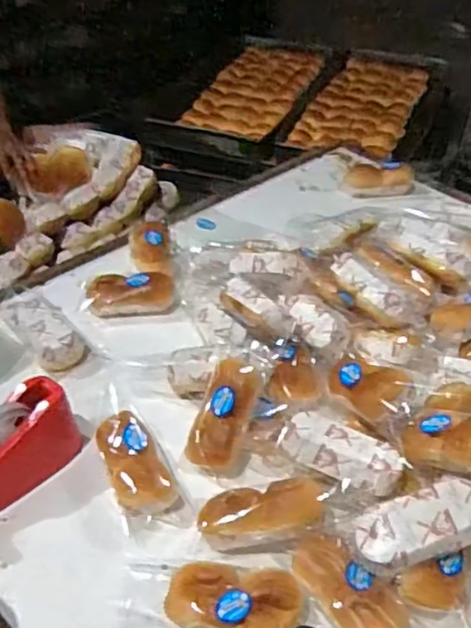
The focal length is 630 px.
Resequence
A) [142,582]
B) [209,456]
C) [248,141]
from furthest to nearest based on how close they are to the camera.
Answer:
[248,141] > [209,456] > [142,582]

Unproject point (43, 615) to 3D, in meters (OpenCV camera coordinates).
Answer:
(-0.208, 0.325, 0.630)

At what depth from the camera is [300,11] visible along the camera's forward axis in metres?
2.383

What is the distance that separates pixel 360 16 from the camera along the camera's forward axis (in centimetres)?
234.8

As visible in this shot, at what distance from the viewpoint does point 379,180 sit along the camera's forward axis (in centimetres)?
137.0

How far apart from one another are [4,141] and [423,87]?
1.335 meters

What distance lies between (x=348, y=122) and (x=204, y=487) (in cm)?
136.8

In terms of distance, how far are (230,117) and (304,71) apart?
432mm

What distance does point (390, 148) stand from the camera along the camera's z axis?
1740 mm

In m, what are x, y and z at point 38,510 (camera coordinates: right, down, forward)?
(-0.240, 0.240, 0.730)

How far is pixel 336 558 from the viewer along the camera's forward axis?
2.139 feet

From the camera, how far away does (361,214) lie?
3.522 feet

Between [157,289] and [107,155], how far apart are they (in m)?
0.452

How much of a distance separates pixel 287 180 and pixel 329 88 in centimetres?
78.8

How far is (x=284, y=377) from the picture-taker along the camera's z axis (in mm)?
881

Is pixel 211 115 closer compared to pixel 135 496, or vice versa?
pixel 135 496

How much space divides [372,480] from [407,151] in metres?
1.268

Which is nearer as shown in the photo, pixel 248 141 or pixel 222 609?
pixel 222 609

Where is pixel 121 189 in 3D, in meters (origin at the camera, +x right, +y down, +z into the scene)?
(-0.228, -0.238, 1.296)

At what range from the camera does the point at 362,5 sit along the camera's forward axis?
2333mm

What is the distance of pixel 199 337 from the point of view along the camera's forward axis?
39.12 inches

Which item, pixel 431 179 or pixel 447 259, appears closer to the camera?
pixel 447 259

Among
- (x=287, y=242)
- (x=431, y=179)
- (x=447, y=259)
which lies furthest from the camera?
(x=431, y=179)
